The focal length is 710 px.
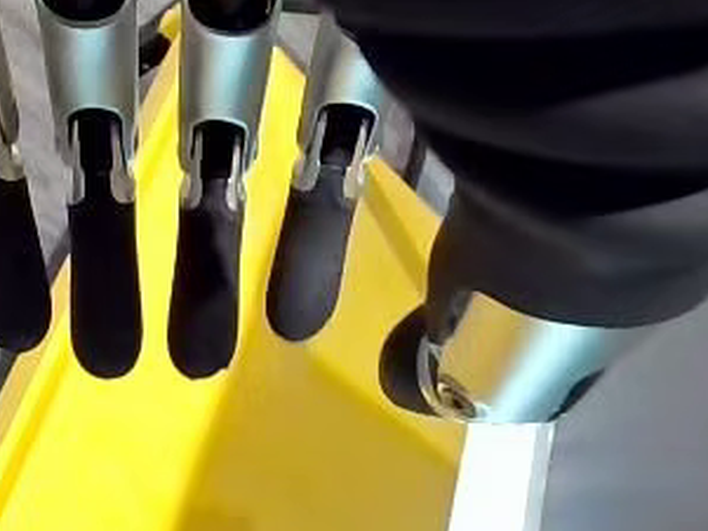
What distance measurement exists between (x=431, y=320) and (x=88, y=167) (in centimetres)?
7.2

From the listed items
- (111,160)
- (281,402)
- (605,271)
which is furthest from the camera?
(281,402)

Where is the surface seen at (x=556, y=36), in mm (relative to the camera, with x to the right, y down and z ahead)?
(14, -16, 52)

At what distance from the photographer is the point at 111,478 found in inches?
17.56

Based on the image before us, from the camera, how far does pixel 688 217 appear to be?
6.3cm

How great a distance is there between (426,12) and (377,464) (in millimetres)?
621

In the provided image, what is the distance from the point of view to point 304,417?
0.58 metres

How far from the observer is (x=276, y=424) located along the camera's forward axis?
1.833 ft

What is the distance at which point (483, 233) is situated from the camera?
0.08m

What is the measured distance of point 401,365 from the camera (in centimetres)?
12.0

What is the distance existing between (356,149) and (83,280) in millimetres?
59

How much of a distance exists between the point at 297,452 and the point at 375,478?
101 mm

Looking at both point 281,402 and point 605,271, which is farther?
point 281,402

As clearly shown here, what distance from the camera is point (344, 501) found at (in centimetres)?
60.5

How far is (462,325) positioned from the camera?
0.09m

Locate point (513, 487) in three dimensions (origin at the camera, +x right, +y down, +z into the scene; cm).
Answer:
(17.2, 24.9, 82.5)

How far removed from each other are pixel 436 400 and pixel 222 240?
5.6 centimetres

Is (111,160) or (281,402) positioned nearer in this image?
(111,160)

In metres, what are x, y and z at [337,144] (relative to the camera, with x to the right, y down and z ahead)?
(-0.004, -0.022, 0.135)

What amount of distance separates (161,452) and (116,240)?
377 millimetres

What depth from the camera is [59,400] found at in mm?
425

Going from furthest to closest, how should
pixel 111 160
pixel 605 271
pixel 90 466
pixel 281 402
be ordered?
pixel 281 402
pixel 90 466
pixel 111 160
pixel 605 271

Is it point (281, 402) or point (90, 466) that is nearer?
point (90, 466)
